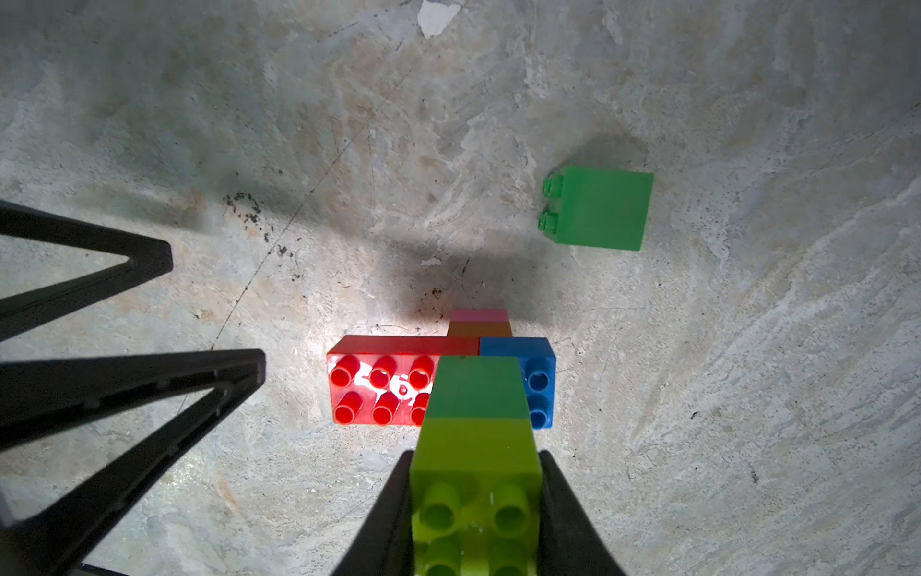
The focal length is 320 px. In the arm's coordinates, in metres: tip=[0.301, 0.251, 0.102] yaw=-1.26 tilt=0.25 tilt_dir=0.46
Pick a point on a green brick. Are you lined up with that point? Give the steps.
Green brick: at (596, 210)
Where the gripper would land: (471, 469)
Gap right in the image ≈ 0.052 m
Gap up in the image ≈ 0.068 m
Image right, in the arm's axes = (cos(yaw), sin(yaw)) = (cos(-1.26), sin(-1.26)) = (0.306, -0.952)
Image up, in the arm's axes = (-sin(yaw), cos(yaw)) = (0.952, 0.306)
Move = gap right × image right + gap up × image up = 0.052 × (0.306, -0.952) + 0.068 × (0.952, 0.306) = (0.081, -0.029) m
New position = tip + move = (0.301, 0.251) + (0.081, -0.029) = (0.382, 0.222) m
Distance to move = √(0.081² + (-0.029)²) = 0.086 m
Lined up (within 0.02 m)? 0.086 ≥ 0.02, so no
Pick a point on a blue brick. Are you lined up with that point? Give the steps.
Blue brick: at (532, 351)
Where the gripper would land: (471, 469)
Gap right in the image ≈ 0.024 m
Gap up in the image ≈ 0.015 m
Image right, in the arm's axes = (cos(yaw), sin(yaw)) = (cos(-1.26), sin(-1.26)) = (0.306, -0.952)
Image up, in the arm's axes = (-sin(yaw), cos(yaw)) = (0.952, 0.306)
Move = gap right × image right + gap up × image up = 0.024 × (0.306, -0.952) + 0.015 × (0.952, 0.306) = (0.022, -0.018) m
New position = tip + move = (0.301, 0.251) + (0.022, -0.018) = (0.323, 0.233) m
Distance to move = √(0.022² + (-0.018)²) = 0.028 m
Lined up (within 0.02 m)? 0.028 ≥ 0.02, so no
